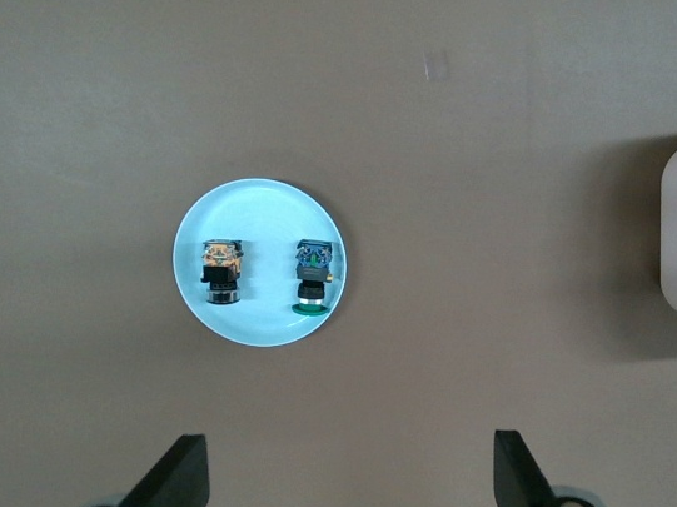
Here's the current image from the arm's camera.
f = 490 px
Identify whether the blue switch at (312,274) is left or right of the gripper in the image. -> left
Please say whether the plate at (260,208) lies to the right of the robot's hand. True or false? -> False.
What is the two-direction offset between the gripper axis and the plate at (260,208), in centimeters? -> left 12.3, up 8.4
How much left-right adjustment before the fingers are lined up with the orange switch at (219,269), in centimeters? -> left 16.1
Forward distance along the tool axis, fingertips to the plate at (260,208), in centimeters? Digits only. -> 36.4
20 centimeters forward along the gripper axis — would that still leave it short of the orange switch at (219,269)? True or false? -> True.
